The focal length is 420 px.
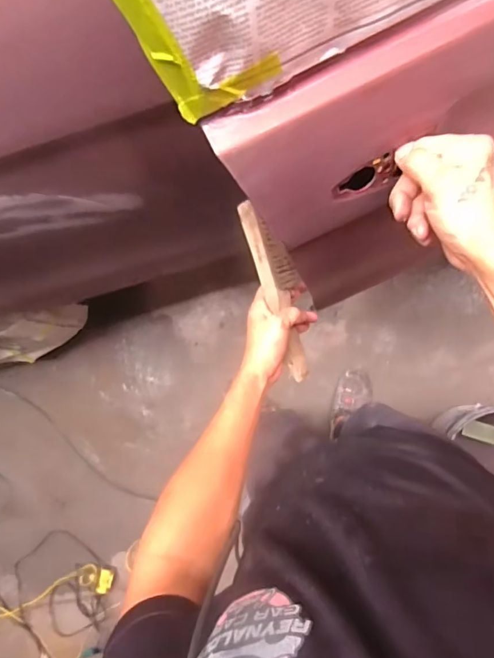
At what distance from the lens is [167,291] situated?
4.834ft

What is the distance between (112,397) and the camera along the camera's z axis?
1523mm

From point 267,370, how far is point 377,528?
0.843 feet

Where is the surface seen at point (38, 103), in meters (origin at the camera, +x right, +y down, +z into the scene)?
(-0.223, -0.239, 0.487)

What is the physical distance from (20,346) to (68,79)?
0.998m

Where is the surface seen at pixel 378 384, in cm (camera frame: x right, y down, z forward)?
(44.1, 19.6, 138.8)

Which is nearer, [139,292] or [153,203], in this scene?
[153,203]

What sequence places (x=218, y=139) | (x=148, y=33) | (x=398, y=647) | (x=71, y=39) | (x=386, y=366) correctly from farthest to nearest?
(x=386, y=366), (x=71, y=39), (x=218, y=139), (x=148, y=33), (x=398, y=647)

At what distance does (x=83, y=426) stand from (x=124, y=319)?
419mm

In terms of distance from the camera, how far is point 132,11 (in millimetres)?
248

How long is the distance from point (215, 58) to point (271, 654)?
0.352m

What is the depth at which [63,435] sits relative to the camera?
4.981ft

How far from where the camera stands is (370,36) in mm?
312

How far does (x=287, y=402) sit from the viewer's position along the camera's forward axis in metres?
1.486

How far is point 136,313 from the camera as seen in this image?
1.519 metres

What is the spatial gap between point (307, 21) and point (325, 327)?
1.149 m

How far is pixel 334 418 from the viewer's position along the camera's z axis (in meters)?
1.273

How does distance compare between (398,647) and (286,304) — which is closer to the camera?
(398,647)

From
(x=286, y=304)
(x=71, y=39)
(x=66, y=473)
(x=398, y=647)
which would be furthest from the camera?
(x=66, y=473)

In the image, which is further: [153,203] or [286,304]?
[153,203]

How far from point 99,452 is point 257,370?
119.4 cm

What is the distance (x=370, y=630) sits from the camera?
206 millimetres

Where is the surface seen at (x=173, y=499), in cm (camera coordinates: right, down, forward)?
(-7.4, 17.4, 41.3)
